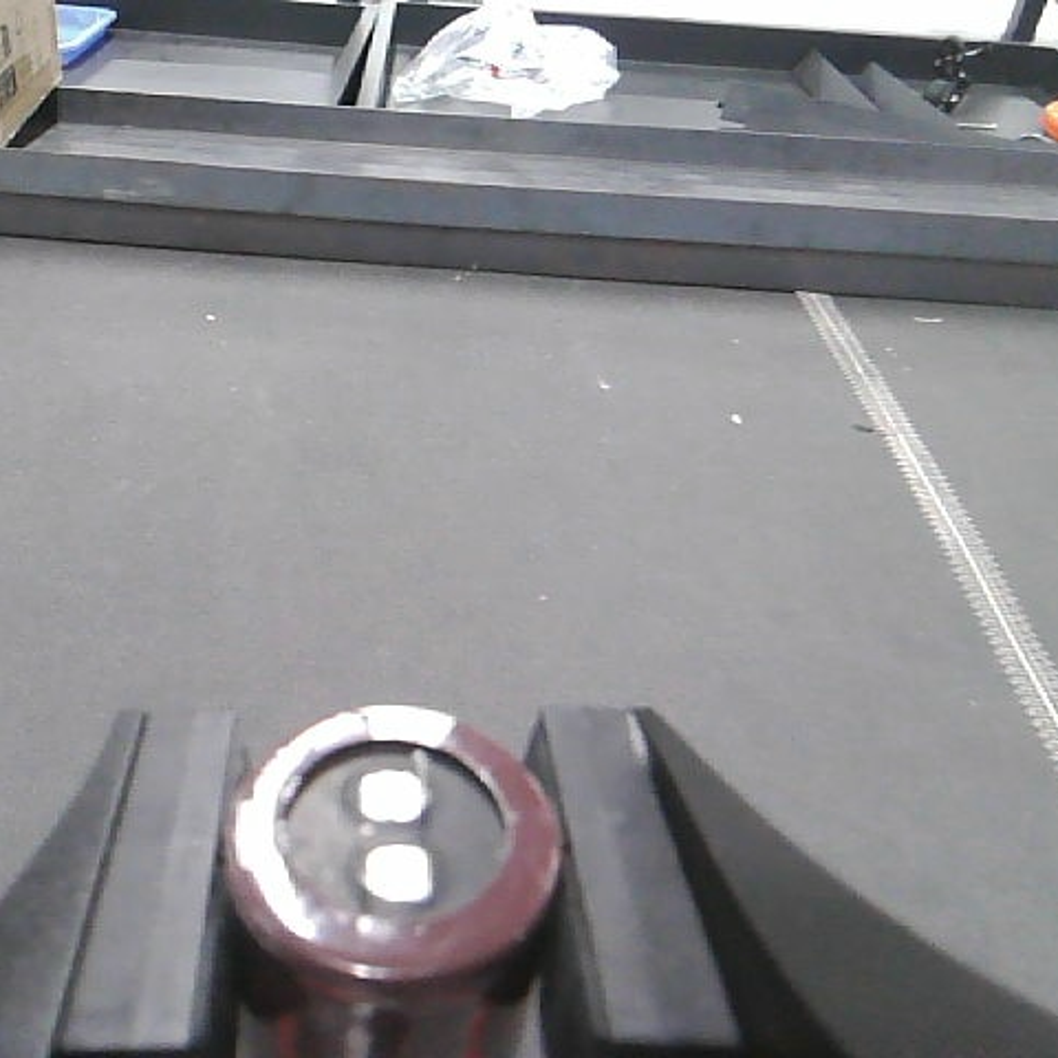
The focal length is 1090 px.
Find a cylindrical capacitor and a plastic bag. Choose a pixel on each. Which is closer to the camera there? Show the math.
Cylindrical capacitor: pixel (393, 847), depth: about 8.9 cm
Plastic bag: pixel (490, 56), depth: about 150.3 cm
Compare the depths: 8.9 < 150.3
Closer: cylindrical capacitor
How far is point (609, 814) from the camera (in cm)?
9.3
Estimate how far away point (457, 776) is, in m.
0.095
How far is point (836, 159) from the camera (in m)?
1.075
